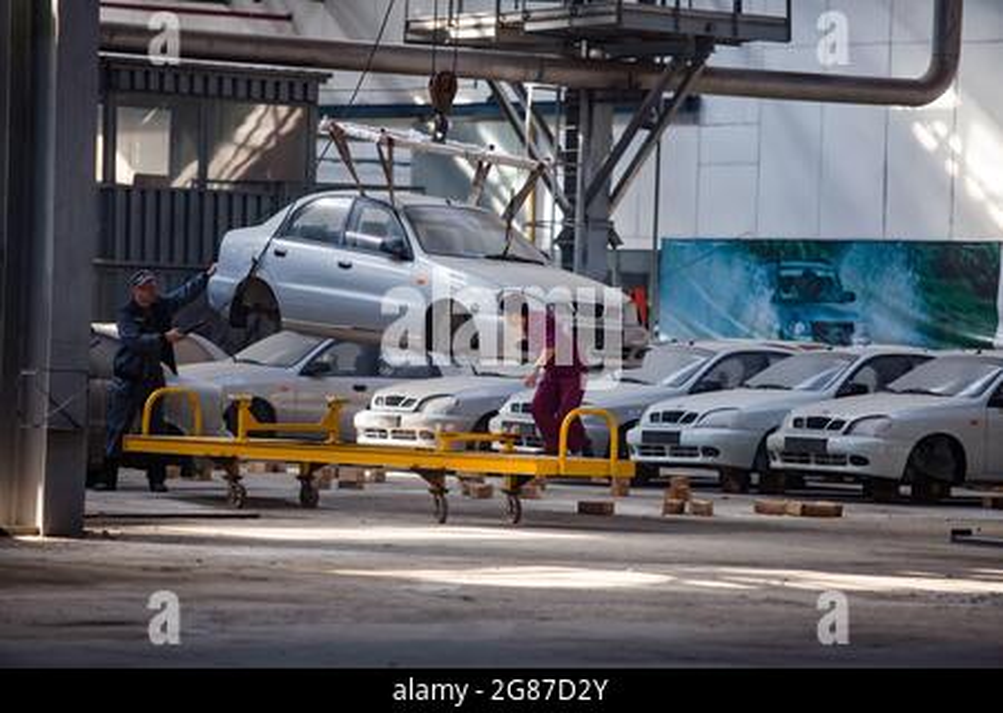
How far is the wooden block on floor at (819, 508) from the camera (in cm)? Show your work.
Endpoints: (799, 509), (843, 510)
True span ~ 38.5 cm
Span in pixels = sqrt((843 - 799)**2 + (510 - 509)**2) = 44 px
Focal length ~ 2850 px
Depth = focal length * true span / span in pixels = 2850 * 38.5 / 44 = 2493.8 cm
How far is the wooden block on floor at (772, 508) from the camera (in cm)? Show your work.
Endpoints: (753, 506), (786, 508)
True span ~ 29.6 cm
Span in pixels = sqrt((786 - 753)**2 + (508 - 506)**2) = 33 px
Depth = focal length * true span / span in pixels = 2850 * 29.6 / 33 = 2556.4 cm
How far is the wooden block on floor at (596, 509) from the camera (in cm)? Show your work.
Endpoints: (576, 508), (615, 508)
True span ~ 32.8 cm
Span in pixels = 615 - 576 = 39 px
Depth = focal length * true span / span in pixels = 2850 * 32.8 / 39 = 2396.9 cm
